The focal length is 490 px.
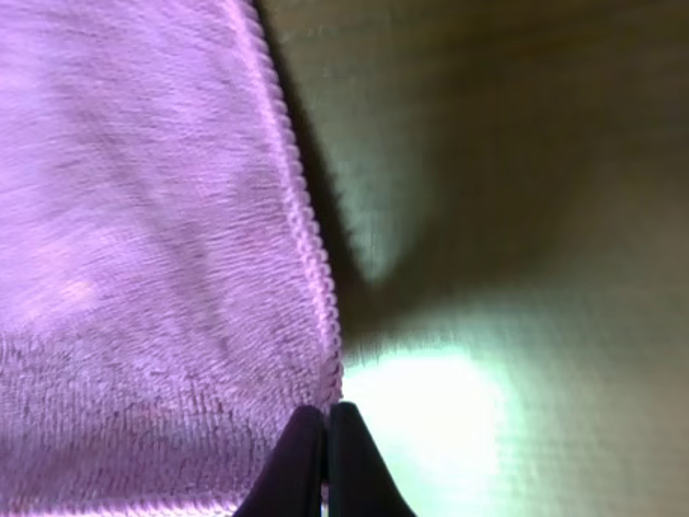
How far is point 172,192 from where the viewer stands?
0.362 ft

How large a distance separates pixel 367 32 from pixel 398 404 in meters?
0.080

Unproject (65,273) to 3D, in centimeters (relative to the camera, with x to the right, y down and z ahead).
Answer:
(-7.2, 0.4, 12.3)

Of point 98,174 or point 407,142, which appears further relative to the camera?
point 98,174

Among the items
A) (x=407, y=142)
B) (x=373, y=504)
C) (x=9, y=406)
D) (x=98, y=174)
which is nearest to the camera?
(x=373, y=504)

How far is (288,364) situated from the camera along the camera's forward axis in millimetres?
113

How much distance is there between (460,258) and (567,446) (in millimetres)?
49

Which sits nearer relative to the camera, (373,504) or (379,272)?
(373,504)

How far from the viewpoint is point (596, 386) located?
0.101 metres

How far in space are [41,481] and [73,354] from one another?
0.040m

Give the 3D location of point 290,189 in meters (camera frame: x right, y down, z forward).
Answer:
(-0.012, -0.015, 0.102)

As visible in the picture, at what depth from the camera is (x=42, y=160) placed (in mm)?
116

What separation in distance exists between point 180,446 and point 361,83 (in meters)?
0.097

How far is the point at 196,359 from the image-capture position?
120 millimetres

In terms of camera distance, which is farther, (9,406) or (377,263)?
(9,406)

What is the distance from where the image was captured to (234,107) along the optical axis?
101 mm

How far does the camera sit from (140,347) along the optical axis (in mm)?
124

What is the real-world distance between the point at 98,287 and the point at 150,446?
0.044 metres

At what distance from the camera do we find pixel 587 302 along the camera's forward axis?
95 mm

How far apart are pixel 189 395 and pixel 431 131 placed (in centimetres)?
8.6

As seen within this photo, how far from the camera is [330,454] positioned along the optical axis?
7.7 cm

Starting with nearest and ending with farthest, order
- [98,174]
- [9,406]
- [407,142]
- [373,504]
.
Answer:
[373,504] → [407,142] → [98,174] → [9,406]

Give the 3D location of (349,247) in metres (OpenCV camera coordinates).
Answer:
(0.001, -0.002, 0.104)
